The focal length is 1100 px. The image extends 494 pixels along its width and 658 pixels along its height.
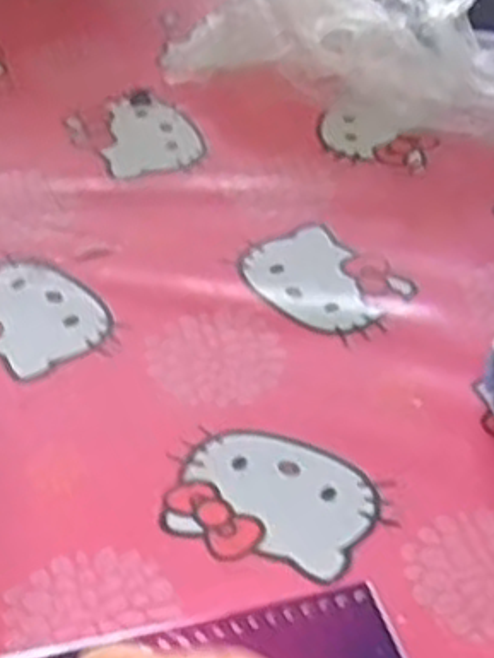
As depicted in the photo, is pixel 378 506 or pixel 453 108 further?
pixel 453 108

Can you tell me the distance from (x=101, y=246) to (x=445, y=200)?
8.00 inches

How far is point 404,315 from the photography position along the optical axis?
0.570m

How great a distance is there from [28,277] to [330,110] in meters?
0.236

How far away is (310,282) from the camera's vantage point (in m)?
0.581

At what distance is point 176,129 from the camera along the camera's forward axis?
672 millimetres

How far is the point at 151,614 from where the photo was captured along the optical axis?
435mm

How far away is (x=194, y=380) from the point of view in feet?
1.721

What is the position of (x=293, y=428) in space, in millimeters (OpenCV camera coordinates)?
(21, 45, 511)

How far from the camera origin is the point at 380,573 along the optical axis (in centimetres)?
46.0

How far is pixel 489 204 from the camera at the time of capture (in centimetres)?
64.7

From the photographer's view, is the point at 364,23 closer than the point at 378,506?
No

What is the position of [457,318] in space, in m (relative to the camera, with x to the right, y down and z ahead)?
(0.106, -0.006, 0.572)

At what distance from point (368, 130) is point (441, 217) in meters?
0.084

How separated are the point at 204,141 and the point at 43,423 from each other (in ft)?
0.789

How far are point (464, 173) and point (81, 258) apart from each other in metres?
0.239

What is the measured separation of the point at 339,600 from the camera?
0.387 meters

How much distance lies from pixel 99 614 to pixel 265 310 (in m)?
0.189

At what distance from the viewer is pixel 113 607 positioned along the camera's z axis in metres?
0.434

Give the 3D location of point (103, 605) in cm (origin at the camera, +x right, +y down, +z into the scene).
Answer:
(-5.7, 10.9, 43.4)
